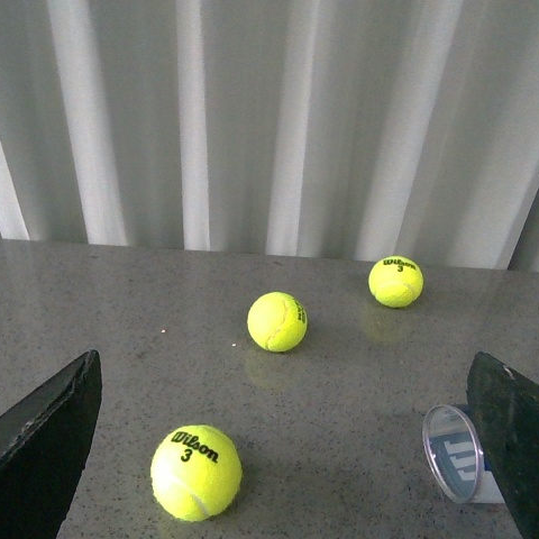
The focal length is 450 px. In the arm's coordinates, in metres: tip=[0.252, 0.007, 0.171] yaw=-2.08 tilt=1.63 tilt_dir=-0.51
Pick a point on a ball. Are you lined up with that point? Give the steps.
Ball: at (197, 471)
Going straight down, the gripper lands: below the image
Gap right in the image ≈ -0.032 m
Gap up in the image ≈ 0.140 m
Image right, in the arm's axes = (cos(yaw), sin(yaw)) = (cos(-2.08), sin(-2.08)) = (-0.487, -0.873)
Image up, in the arm's axes = (-sin(yaw), cos(yaw)) = (0.873, -0.487)
Move = gap right · image right + gap up · image up = -0.032 · (-0.487, -0.873) + 0.140 · (0.873, -0.487) = (0.138, -0.040) m
Target = tip + move = (0.252, 0.007) + (0.138, -0.040) = (0.390, -0.033) m
Length of the move = √(0.138² + (-0.040)²) = 0.144 m
Lined up (within 0.02 m)? 0.144 ≥ 0.02, so no
